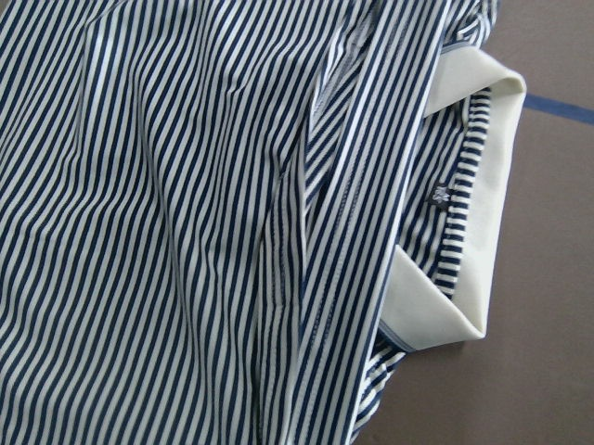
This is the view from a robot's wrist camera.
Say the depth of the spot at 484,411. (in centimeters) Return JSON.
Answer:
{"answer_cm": 22.9}
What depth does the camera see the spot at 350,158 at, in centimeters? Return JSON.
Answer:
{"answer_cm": 24.2}
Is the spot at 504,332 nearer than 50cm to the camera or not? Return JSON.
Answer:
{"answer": true}
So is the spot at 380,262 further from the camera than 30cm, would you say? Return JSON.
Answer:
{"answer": false}
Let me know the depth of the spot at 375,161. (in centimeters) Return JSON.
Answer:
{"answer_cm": 24.2}
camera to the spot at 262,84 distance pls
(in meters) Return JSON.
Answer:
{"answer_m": 0.258}
